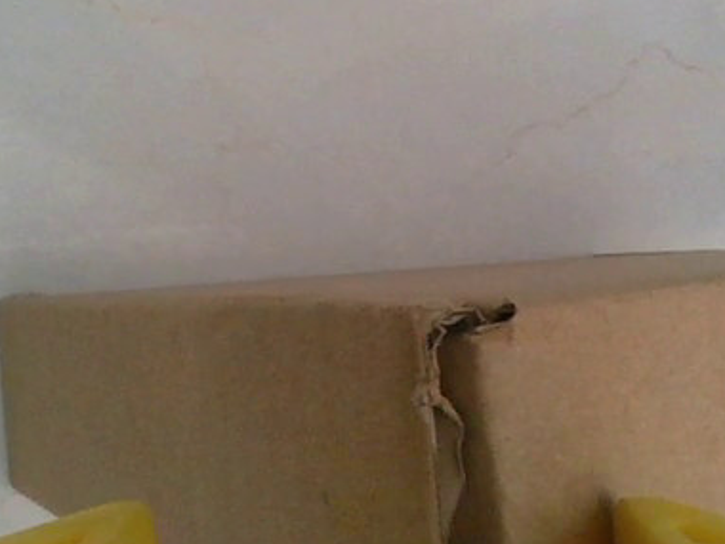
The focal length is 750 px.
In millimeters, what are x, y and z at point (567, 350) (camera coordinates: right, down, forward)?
(25, 10, 92)

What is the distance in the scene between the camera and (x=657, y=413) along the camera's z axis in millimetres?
104

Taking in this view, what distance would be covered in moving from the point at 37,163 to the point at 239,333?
0.366 feet

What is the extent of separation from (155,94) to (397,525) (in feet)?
0.54

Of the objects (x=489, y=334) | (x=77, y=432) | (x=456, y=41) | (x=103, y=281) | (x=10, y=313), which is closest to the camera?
(x=489, y=334)

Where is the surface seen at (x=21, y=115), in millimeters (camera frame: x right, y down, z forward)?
(-88, -40, 192)

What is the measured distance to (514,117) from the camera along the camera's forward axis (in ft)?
1.05

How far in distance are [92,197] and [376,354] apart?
5.54 inches

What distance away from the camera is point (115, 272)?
0.21 m

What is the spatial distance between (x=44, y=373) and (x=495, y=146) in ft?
0.67

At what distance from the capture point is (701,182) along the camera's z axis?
1.408 feet

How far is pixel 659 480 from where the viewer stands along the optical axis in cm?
10.4

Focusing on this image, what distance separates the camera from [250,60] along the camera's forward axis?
236 millimetres

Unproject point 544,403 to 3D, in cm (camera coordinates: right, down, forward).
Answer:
(2.1, 1.5, 8.8)

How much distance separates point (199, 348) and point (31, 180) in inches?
3.93

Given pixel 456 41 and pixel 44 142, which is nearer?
pixel 44 142

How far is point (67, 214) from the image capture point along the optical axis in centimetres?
20.0

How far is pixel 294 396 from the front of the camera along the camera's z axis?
0.339 ft

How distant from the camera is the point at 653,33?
1.288ft

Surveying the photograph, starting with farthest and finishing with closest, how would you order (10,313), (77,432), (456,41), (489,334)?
(456,41) → (10,313) → (77,432) → (489,334)

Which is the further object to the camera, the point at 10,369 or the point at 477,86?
the point at 477,86

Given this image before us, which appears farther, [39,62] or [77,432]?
[39,62]
